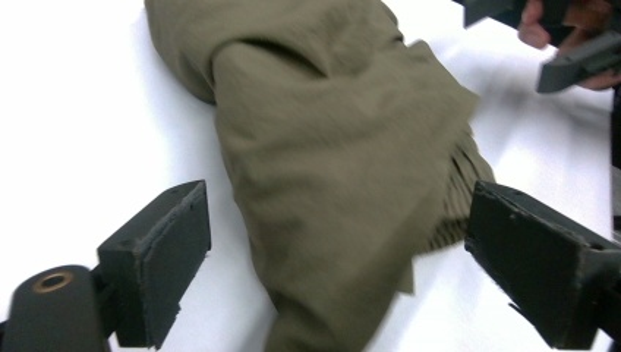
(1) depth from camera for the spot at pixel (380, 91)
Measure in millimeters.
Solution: Depth: 138 millimeters.
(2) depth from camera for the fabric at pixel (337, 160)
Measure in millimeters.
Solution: Depth: 122 millimeters.
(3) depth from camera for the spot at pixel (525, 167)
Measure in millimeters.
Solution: Depth: 250 millimeters.
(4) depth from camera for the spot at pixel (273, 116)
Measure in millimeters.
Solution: Depth: 128 millimeters.
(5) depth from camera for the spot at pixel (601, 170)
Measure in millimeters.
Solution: Depth: 270 millimeters.
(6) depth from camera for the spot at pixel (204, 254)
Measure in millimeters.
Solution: Depth: 95 millimeters.
